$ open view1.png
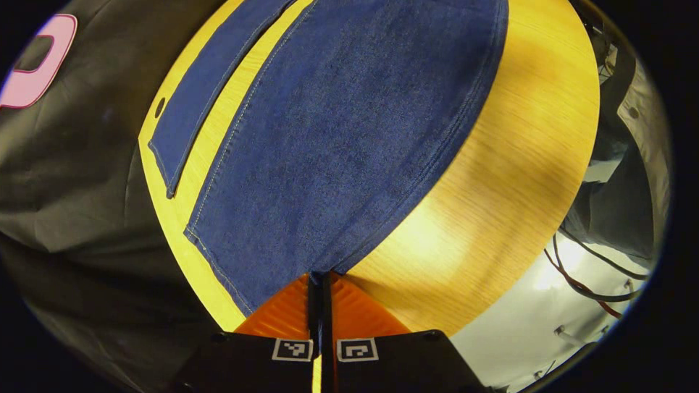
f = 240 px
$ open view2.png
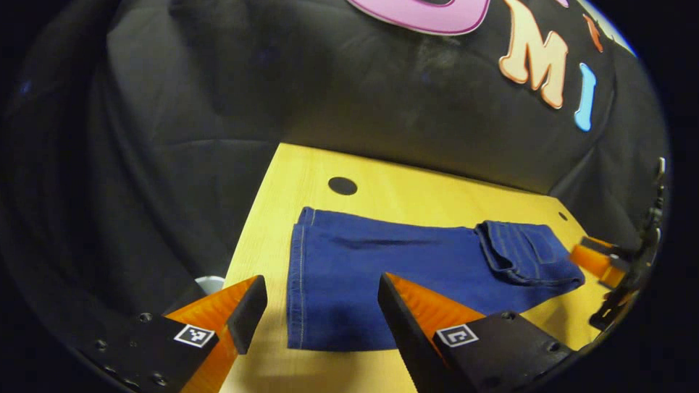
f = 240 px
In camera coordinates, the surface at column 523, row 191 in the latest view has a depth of 67 centimetres.
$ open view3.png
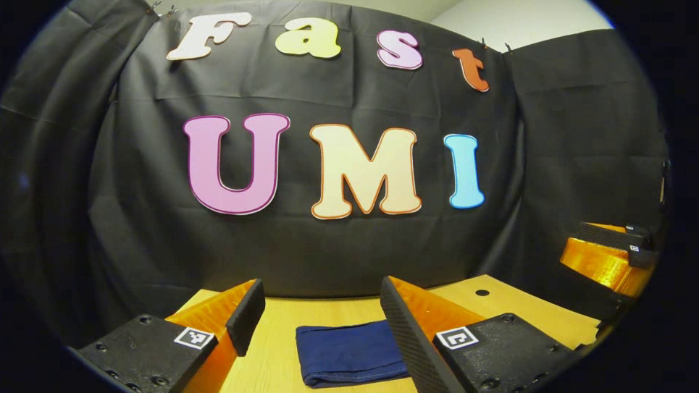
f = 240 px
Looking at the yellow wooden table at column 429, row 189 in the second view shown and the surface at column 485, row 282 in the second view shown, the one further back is the yellow wooden table at column 429, row 189 in the second view shown.
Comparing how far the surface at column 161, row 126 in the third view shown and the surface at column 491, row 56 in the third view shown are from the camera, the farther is the surface at column 491, row 56 in the third view shown.
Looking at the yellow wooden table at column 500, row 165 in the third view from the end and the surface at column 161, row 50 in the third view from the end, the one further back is the surface at column 161, row 50 in the third view from the end.
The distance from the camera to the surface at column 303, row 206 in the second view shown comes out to 35 centimetres.
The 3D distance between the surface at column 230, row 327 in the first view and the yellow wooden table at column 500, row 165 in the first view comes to 26 centimetres.
